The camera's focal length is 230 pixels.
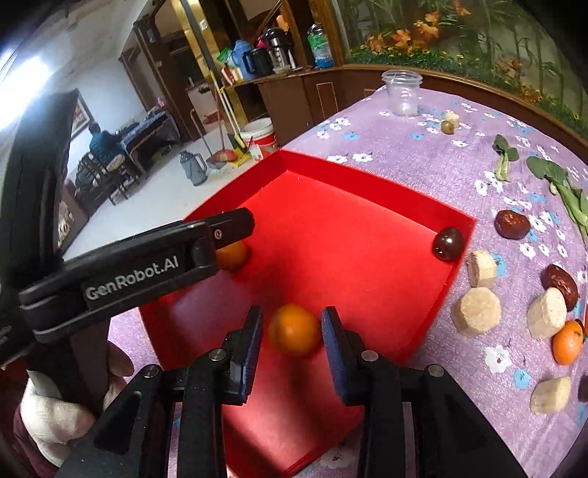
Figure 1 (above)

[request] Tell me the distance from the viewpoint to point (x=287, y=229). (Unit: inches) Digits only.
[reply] 8.5
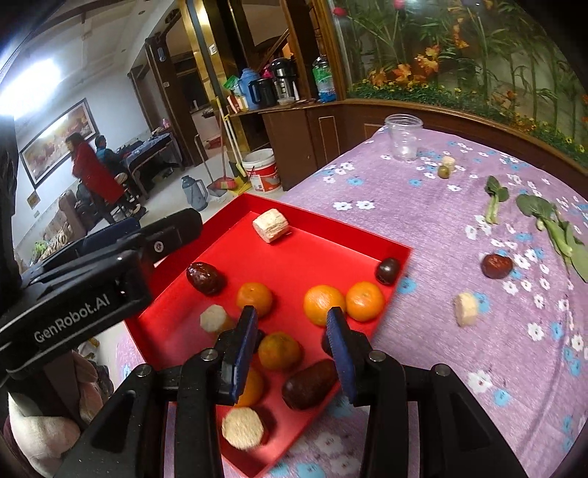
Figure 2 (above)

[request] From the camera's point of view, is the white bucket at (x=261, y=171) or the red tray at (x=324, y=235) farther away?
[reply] white bucket
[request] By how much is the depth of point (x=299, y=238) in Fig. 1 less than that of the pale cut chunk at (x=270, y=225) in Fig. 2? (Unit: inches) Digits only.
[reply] 2.0
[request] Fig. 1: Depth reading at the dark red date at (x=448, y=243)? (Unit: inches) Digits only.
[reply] 5.4
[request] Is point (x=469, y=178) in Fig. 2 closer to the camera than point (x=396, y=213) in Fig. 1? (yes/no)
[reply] no
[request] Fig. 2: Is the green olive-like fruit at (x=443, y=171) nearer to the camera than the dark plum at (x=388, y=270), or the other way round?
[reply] dark plum
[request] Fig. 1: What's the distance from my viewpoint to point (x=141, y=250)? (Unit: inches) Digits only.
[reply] 2.4
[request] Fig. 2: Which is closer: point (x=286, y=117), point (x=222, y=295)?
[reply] point (x=222, y=295)
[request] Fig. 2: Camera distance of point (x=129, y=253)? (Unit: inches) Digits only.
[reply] 2.4
